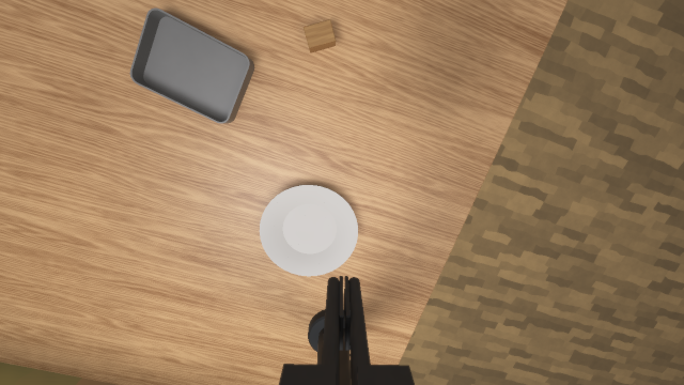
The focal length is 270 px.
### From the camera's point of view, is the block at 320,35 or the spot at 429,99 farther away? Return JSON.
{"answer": "spot at 429,99"}

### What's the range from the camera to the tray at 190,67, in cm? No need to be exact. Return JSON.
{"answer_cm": 37}

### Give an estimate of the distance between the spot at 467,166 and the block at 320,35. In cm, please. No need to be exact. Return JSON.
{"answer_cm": 29}

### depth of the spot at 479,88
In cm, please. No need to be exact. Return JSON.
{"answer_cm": 40}

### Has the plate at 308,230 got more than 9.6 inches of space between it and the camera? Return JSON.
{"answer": true}

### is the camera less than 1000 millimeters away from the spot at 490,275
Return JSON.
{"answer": false}

